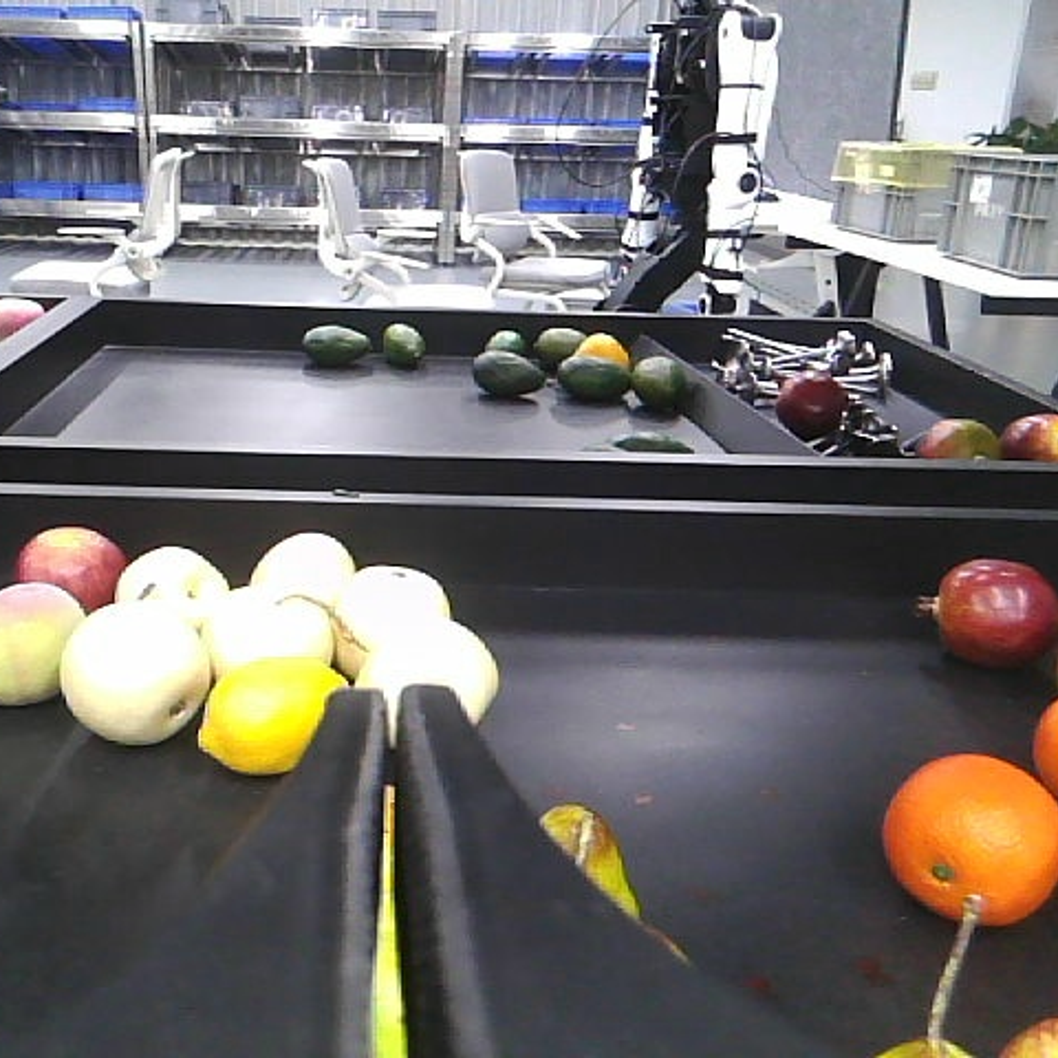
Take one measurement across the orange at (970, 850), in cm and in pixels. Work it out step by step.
Actual size: about 8.0 cm
Edge pixels: (939, 913), (1013, 765)
Size in the image = sqrt((1013 - 939)^2 + (913 - 765)^2) = 165 px
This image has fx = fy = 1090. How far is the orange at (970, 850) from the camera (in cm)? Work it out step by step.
Distance from the camera = focal length * actual size / size in the image = 1090 * 8.0 / 165 = 52.8 cm
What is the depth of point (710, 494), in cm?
96.5
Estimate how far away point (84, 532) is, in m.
0.79
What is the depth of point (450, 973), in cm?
7.2
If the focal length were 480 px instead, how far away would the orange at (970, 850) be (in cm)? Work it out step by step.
Distance from the camera = focal length * actual size / size in the image = 480 * 8.0 / 165 = 23.3 cm
